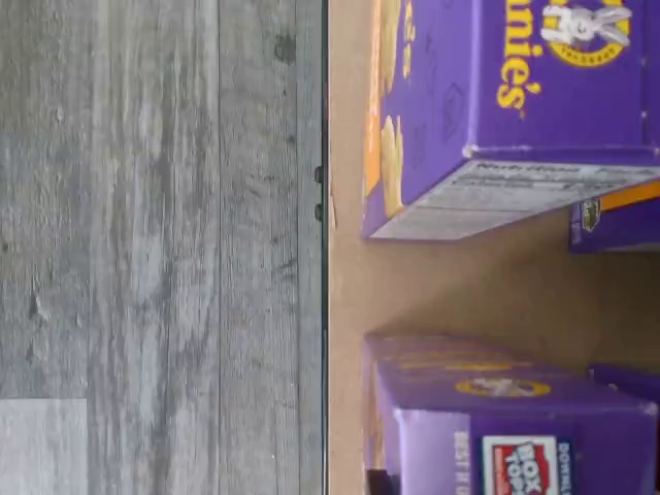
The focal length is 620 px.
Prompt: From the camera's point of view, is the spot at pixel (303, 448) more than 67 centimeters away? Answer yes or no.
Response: No.

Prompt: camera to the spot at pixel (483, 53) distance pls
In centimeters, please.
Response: Approx. 11.4 centimeters.

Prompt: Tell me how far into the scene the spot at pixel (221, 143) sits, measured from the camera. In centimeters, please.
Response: Approx. 37.8 centimeters.

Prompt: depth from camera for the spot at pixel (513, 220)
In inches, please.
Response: Approx. 8.2 inches.

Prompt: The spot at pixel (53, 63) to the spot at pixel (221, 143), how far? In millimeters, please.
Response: Approx. 109 millimeters.

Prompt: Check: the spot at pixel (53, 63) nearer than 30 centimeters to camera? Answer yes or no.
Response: No.

